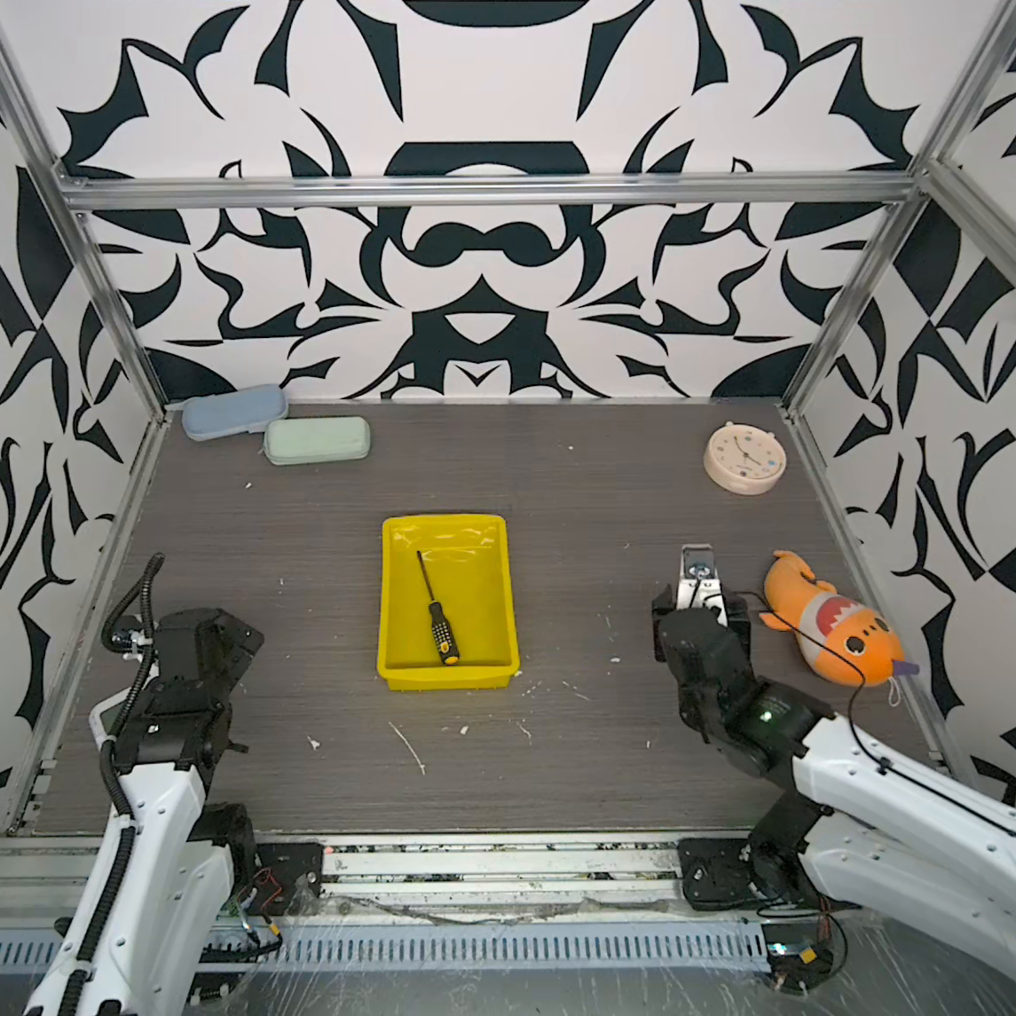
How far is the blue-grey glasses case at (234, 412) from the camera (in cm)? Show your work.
Actual size ≈ 17.8 cm
Opposite edges: (183, 420), (286, 405)
Size in pixels = √((286 − 183)² + (420 − 405)²) = 104 px
Focal length ≈ 670 px
Depth = focal length × actual size / size in pixels = 670 × 17.8 / 104 = 114.7 cm
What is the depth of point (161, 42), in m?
0.820
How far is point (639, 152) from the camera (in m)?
0.933
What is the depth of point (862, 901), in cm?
59.9
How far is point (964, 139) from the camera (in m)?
0.884
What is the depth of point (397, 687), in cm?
89.2
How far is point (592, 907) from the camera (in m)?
0.739
